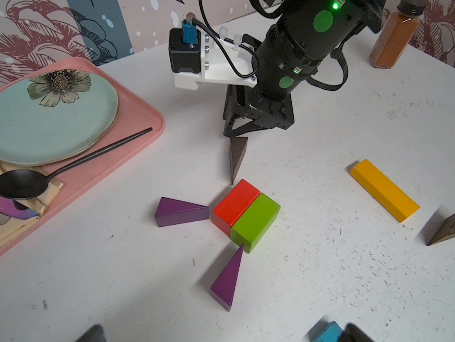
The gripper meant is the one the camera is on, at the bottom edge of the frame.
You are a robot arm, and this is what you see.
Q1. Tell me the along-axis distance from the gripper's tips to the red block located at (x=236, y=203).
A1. ~19.3cm

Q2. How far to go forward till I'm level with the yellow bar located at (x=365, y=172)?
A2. ~25.7cm

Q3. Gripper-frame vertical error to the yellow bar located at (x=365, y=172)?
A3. down by 3.7cm

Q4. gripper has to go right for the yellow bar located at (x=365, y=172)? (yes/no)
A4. yes

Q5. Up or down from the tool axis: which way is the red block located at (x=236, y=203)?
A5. down

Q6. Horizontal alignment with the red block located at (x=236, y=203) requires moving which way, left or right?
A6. right

